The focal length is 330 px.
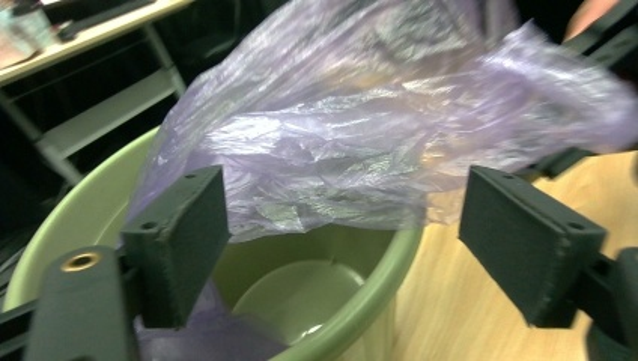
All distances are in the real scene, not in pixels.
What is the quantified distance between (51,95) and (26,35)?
0.60 metres

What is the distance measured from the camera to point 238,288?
328mm

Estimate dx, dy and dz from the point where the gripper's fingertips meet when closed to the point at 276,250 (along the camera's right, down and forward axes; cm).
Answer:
(-5.4, 6.4, 22.3)

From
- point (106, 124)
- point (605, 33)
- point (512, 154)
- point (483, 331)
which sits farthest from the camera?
point (106, 124)

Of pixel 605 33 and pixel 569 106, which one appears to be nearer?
pixel 569 106

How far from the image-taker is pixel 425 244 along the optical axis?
355 mm

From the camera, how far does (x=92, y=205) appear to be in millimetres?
212

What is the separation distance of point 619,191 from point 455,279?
21.1 centimetres

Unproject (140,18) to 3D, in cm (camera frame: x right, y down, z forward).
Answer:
(-75.8, -68.9, 137.7)

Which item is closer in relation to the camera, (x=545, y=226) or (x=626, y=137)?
(x=545, y=226)

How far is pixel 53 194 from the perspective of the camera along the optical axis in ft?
5.37

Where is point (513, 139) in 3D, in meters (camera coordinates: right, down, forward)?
(0.075, -0.016, 0.125)

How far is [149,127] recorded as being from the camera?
2098 mm

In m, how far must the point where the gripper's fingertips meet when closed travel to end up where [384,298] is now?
0.04

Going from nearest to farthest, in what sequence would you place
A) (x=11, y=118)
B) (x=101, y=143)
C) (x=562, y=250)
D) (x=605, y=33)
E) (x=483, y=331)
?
(x=562, y=250)
(x=605, y=33)
(x=483, y=331)
(x=11, y=118)
(x=101, y=143)

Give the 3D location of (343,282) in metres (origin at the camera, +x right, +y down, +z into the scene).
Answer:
(0.024, 0.100, 0.321)

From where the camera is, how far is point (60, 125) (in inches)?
63.00

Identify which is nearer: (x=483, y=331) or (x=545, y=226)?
(x=545, y=226)

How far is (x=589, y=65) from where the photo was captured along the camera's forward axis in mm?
156

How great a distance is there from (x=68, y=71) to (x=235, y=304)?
6.259ft

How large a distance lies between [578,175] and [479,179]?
38.2 cm

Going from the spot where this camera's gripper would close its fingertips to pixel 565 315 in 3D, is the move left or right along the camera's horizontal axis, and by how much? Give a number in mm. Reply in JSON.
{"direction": "right", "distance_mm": 45}

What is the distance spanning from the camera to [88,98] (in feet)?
5.76

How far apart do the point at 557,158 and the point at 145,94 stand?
210.7cm

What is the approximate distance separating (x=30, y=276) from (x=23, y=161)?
1.81 metres

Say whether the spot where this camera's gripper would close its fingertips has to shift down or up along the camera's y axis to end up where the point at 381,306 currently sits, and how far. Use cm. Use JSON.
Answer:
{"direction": "down", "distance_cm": 3.7}

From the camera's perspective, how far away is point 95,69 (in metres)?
1.75
